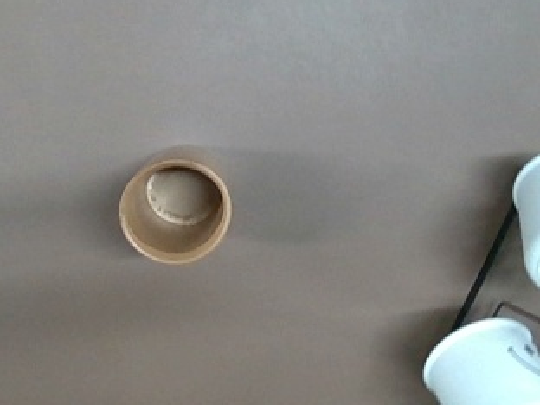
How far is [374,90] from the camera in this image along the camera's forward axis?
608 mm

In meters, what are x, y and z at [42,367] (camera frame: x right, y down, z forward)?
(-0.219, 0.159, 0.630)

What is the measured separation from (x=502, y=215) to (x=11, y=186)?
1.489ft

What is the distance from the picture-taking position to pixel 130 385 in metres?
0.640

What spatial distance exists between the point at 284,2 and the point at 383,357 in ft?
1.128

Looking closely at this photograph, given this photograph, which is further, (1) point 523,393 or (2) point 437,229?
(2) point 437,229

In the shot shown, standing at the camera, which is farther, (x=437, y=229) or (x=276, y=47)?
(x=437, y=229)

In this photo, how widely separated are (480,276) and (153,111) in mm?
337

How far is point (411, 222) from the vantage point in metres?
0.632

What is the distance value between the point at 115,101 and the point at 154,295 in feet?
0.604

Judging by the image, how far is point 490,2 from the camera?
602 millimetres

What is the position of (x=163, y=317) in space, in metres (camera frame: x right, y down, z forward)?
(-0.101, 0.109, 0.631)

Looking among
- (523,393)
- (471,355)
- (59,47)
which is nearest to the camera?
(523,393)

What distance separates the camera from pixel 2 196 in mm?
599

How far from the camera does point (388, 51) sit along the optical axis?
0.603m

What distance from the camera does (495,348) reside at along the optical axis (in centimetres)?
53.0

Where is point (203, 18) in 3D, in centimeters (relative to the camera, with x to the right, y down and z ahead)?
(-5.9, -16.3, 58.5)

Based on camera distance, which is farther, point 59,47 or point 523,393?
point 59,47

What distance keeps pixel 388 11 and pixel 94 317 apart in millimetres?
389

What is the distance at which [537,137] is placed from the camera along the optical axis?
627mm

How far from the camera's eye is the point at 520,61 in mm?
614

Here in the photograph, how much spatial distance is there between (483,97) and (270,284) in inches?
10.12

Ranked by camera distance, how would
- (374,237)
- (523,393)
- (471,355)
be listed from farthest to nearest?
(374,237)
(471,355)
(523,393)
